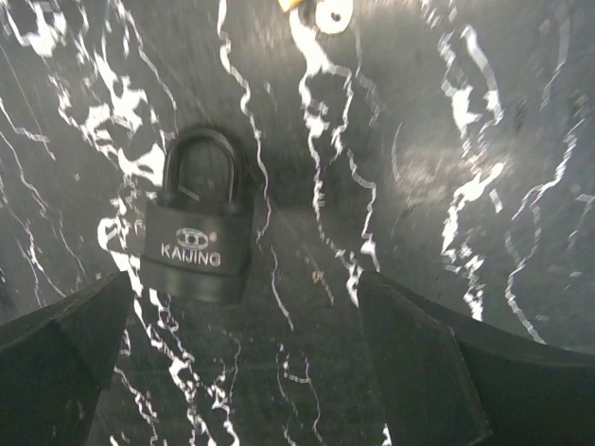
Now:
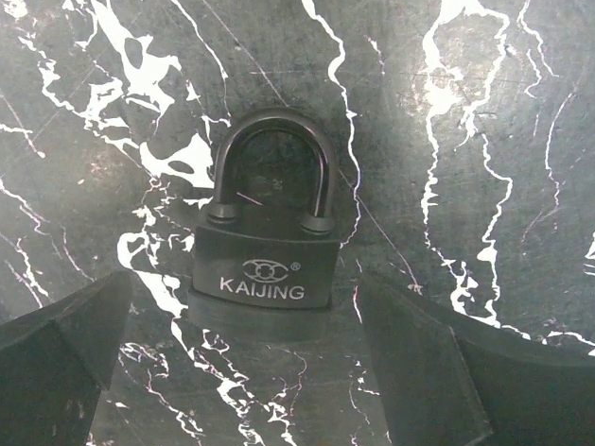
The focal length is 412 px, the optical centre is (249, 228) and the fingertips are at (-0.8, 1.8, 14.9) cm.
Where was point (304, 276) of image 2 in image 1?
[219, 245]
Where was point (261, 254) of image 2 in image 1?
[189, 225]
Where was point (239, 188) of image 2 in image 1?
[183, 184]
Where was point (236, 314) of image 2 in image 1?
[171, 276]
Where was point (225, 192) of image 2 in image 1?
[170, 182]
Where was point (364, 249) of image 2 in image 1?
[277, 240]
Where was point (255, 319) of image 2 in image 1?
[186, 282]
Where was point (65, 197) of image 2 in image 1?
[65, 188]
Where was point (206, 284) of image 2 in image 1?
[151, 250]
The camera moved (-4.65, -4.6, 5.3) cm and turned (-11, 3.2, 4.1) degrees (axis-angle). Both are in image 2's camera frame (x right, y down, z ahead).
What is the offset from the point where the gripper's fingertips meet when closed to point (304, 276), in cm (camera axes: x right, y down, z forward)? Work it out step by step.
Same point in image 1: (219, 245)
Lens distortion: small
Without the rotation = (219, 245) rotated by (11, -3.2, -4.1) degrees = (194, 168)
Shift in x = 194 - 304 = -110 px
Pixels from centre = 194 - 249 = -55 px
Depth = (focal length · move right - pixels from centre · move ahead) / shift = (412 · (-4.65) - (-55) · 5.3) / (-110) = (-1915.8 - (-291.5)) / (-110) = -1624.3 / (-110) = 14.8 cm
Right of the camera = (x - centre x) · depth / focal length = (304 - 249) · 14.8 / 412 = 2.0 cm
Down from the camera = (y - centre y) · depth / focal length = (276 - 228) · 14.8 / 412 = 1.7 cm
From the fingertips = (right, down, depth) - fingertips = (2.0, 1.7, 14.8) - (-0.8, 1.8, 14.9) = (2.8, -0.1, -0.1) cm
Between the fingers? maybe
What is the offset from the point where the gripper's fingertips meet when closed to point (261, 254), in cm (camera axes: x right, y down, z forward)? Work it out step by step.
Same point in image 1: (189, 225)
Lens distortion: small
Without the rotation = (189, 225) rotated by (11, -3.2, -4.1) degrees = (161, 150)
Shift in y = 150 - 254 = -104 px
Pixels from centre = 150 - 228 = -78 px
Depth = (focal length · move down - pixels from centre · move ahead) / shift = (412 · (-4.6) - (-78) · 5.3) / (-104) = (-1895.2 - (-413.4)) / (-104) = -1481.8 / (-104) = 14.2 cm
Right of the camera = (x - centre x) · depth / focal length = (261 - 249) · 14.2 / 412 = 0.4 cm
Down from the camera = (y - centre y) · depth / focal length = (254 - 228) · 14.2 / 412 = 0.9 cm
From the fingertips = (right, down, depth) - fingertips = (0.4, 0.9, 14.2) - (-0.8, 1.8, 14.9) = (1.2, -0.9, -0.7) cm
Between the fingers? maybe
